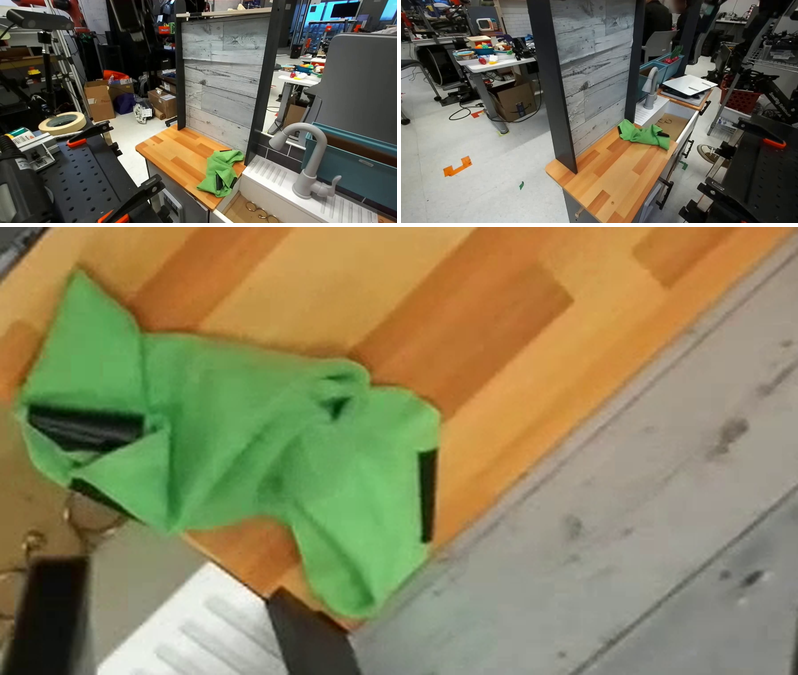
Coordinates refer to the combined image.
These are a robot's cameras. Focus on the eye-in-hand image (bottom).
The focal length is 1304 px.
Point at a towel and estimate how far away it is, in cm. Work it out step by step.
Pixel: (244, 426)
Endpoints: (43, 345), (432, 530)
Apparent span = sqrt((432 - 43)**2 + (530 - 345)**2) = 431 px
True span ~ 18.9 cm
Distance from the camera = focal length * true span / apparent span = 1304 * 18.9 / 431 = 57.2 cm
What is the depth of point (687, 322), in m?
0.559
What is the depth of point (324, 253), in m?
0.547
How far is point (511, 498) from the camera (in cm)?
58.8
